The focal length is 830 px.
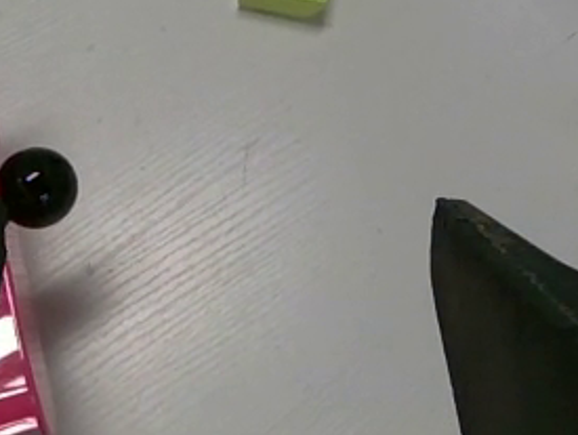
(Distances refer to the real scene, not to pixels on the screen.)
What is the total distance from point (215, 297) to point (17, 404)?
0.133 metres

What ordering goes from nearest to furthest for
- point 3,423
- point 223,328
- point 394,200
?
point 3,423, point 223,328, point 394,200

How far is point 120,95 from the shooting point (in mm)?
425

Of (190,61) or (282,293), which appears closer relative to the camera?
(282,293)

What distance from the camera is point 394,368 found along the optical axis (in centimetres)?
39.8

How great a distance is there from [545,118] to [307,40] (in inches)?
5.37

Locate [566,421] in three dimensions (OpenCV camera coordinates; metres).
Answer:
(0.028, 0.021, 0.089)

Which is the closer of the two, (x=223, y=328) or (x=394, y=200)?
(x=223, y=328)

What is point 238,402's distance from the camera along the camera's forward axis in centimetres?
38.3

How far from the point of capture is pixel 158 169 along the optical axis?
1.360 ft

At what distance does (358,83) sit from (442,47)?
5.6 centimetres

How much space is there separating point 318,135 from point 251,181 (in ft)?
0.147

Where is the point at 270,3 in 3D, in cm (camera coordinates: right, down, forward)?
(-1.0, -11.8, 44.3)

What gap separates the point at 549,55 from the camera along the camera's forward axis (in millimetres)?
469

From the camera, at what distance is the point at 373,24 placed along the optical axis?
461 mm

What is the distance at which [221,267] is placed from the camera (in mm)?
402

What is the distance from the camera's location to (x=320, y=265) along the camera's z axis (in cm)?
41.0

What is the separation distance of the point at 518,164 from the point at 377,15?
0.372ft

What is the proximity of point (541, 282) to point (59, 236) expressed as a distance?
0.326 m

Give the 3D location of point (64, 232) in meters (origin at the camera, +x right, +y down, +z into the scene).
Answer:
(-0.109, 0.007, 0.397)

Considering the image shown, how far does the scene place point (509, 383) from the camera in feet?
0.355

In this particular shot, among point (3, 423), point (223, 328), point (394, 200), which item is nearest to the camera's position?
point (3, 423)
